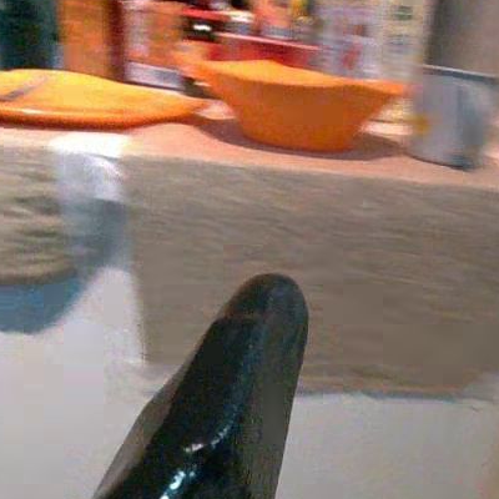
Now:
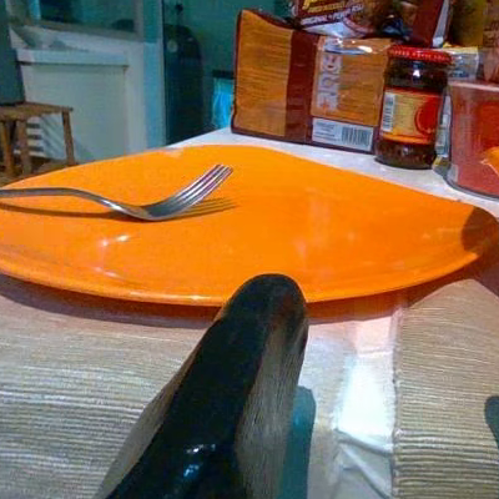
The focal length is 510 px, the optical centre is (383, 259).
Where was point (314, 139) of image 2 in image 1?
[131, 78]
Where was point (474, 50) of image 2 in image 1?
[241, 12]
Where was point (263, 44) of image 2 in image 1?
[81, 2]
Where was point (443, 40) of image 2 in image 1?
[224, 5]
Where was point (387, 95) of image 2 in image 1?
[184, 44]
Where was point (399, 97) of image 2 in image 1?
[193, 46]
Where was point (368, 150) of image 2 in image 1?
[175, 87]
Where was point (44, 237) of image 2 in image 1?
out of view
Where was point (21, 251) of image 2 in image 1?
out of view
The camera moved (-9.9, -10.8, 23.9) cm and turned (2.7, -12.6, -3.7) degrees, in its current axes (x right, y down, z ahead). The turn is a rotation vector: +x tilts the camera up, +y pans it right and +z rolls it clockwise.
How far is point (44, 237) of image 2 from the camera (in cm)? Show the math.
In image 1: out of view, so can't triangulate
Depth ~ 19.4 cm
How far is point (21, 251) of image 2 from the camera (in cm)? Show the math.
In image 1: out of view, so can't triangulate
Depth ~ 17.4 cm
